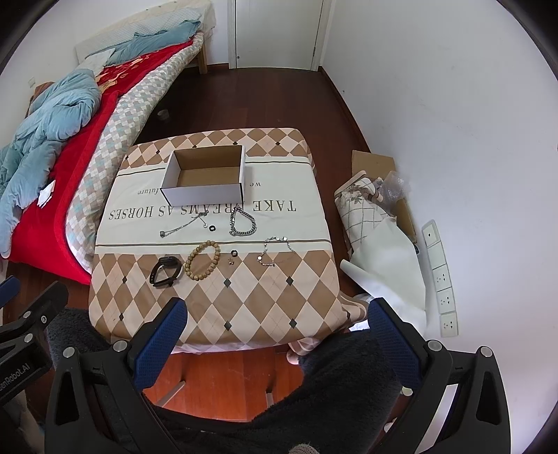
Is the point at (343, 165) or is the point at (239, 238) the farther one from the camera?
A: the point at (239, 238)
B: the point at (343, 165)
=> B
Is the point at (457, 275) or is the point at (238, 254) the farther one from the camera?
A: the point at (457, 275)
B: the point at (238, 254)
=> A
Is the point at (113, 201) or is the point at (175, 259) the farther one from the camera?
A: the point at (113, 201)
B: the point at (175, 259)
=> A
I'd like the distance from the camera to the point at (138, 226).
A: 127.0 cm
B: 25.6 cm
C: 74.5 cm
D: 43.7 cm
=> D
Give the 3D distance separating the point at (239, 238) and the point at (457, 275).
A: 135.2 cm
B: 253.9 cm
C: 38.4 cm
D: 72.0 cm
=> D
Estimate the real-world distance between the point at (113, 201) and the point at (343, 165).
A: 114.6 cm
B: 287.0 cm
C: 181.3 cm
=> A
